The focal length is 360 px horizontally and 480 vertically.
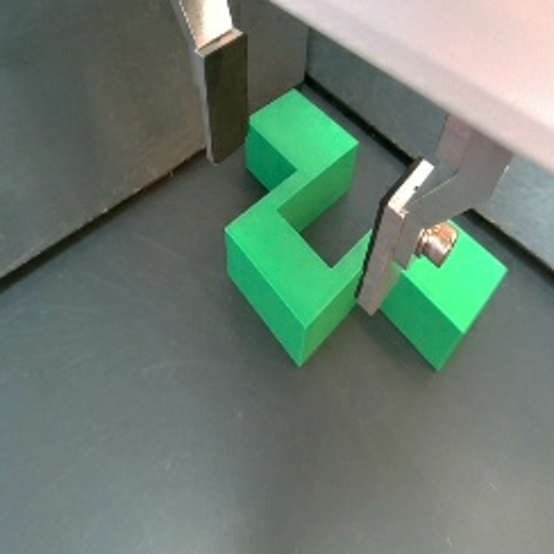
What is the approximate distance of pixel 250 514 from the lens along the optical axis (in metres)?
0.152

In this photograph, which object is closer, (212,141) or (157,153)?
(212,141)

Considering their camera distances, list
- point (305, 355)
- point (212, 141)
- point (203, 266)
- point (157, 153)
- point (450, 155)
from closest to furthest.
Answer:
point (450, 155) < point (212, 141) < point (305, 355) < point (203, 266) < point (157, 153)

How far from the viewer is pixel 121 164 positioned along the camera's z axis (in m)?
0.221

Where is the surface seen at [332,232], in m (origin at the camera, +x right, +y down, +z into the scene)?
(0.036, -0.021, 0.230)

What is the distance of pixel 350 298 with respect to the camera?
192 millimetres

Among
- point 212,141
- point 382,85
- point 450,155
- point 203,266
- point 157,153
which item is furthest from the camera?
point 382,85

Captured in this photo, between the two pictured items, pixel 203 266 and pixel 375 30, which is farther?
pixel 203 266

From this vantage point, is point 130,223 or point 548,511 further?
point 130,223

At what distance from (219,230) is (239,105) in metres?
0.078

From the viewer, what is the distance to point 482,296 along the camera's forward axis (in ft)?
0.577

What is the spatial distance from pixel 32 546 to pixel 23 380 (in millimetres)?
60

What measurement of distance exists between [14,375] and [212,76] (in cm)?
14.7

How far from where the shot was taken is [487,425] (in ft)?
0.580

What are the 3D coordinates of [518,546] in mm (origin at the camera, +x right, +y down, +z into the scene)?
(104, 87, 153)

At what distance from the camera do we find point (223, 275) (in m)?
0.210

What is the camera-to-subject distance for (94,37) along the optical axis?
0.208 m

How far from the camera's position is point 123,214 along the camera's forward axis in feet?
0.745

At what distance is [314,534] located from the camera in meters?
0.150

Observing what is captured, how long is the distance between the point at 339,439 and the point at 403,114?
0.609 feet

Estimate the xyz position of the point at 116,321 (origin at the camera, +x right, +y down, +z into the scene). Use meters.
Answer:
(-0.087, 0.018, 0.191)

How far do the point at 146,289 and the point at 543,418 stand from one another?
216 mm

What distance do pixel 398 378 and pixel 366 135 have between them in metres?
0.155
